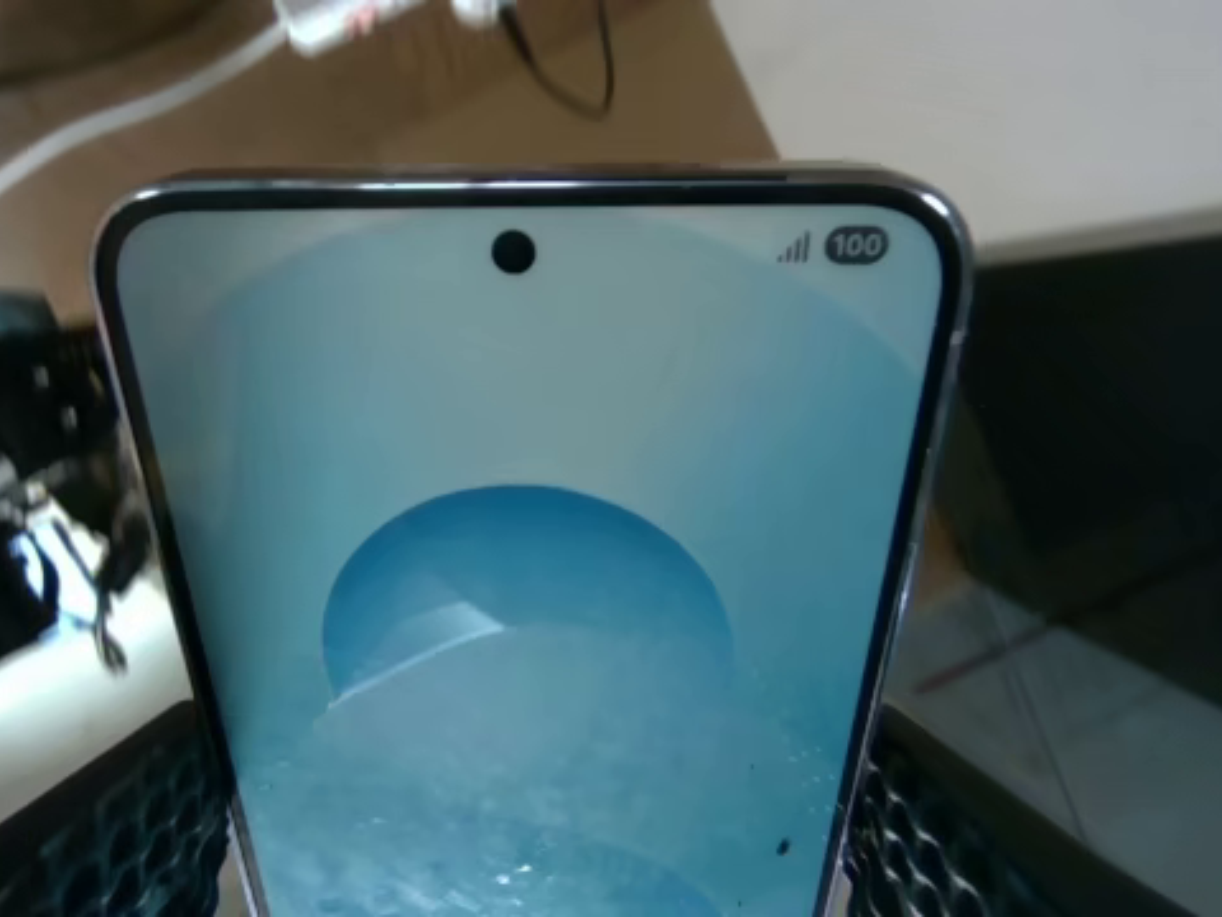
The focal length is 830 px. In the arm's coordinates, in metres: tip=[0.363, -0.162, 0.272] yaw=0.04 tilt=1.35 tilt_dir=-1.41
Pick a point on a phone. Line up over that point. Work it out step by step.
Phone: pixel (543, 640)
Where the gripper would land: (515, 752)
Offset right in the picture ≈ 0.011 m
Offset up in the picture ≈ 0.012 m
Picture right, in the arm's axes = (cos(yaw), sin(yaw)) = (cos(0.04), sin(0.04)) = (0.999, 0.040)
Picture up, in the arm's axes = (-sin(yaw), cos(yaw)) = (-0.040, 0.999)
Move = offset right × picture right + offset up × picture up = 0.011 × (0.999, 0.040) + 0.012 × (-0.040, 0.999) = (0.011, 0.012) m
New position = tip + move = (0.363, -0.162) + (0.011, 0.012) = (0.374, -0.150) m
Distance to move = √(0.011² + 0.012²) = 0.016 m
Lined up before the move (within 0.02 m)? 0.016 < 0.02, so yes
